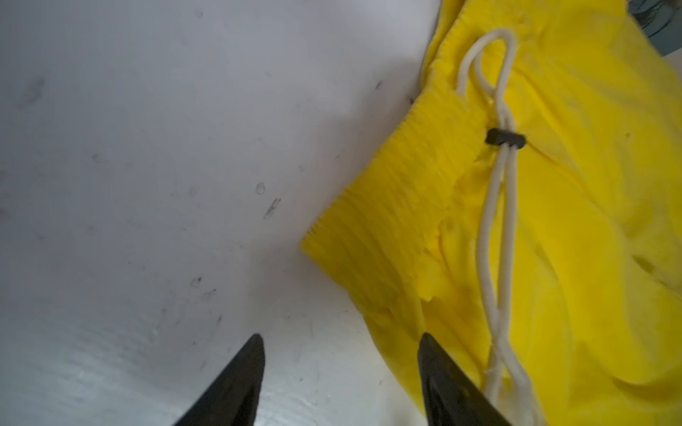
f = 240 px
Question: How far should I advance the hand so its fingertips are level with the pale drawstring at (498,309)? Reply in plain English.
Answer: Depth-wise, along the approach, the pale drawstring at (498,309) lies in front of the fingers by 3.7 centimetres.

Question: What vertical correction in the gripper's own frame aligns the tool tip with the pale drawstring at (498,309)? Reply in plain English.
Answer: The up/down move of the end effector in its own frame that lines it up with the pale drawstring at (498,309) is 2.4 centimetres down.

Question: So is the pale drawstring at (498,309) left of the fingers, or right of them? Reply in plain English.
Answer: From the hand's current position, the pale drawstring at (498,309) is to the right.

